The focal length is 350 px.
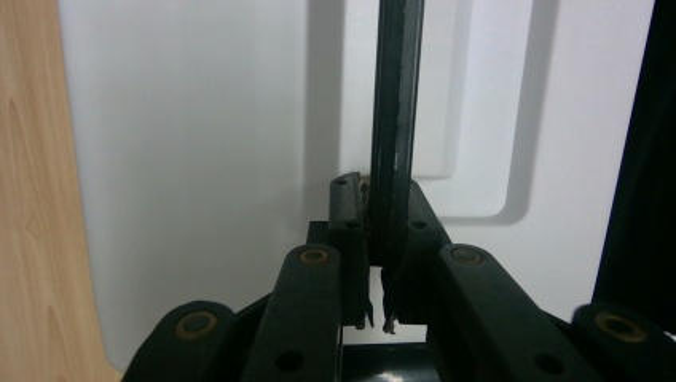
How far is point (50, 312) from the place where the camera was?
310 millimetres

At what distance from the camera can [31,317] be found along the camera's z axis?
31.0 cm

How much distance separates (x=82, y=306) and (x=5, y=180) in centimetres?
12.3

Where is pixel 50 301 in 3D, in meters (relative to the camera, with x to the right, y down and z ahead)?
(-0.258, 0.099, 0.307)

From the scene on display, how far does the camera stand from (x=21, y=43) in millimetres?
259

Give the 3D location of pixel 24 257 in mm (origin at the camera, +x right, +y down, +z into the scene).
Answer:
(-271, 57, 296)

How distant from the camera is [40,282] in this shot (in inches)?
11.90

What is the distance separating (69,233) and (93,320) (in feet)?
0.28

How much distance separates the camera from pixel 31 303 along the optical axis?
30.7 centimetres

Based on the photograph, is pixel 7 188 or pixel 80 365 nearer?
pixel 7 188

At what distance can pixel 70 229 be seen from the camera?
292mm

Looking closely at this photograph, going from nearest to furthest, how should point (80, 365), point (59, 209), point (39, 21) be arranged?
1. point (39, 21)
2. point (59, 209)
3. point (80, 365)

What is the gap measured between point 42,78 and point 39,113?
27 mm

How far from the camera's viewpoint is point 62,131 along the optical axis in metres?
0.27

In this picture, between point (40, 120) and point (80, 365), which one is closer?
point (40, 120)

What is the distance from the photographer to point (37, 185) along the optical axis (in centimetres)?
28.3

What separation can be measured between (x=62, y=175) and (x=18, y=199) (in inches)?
1.77
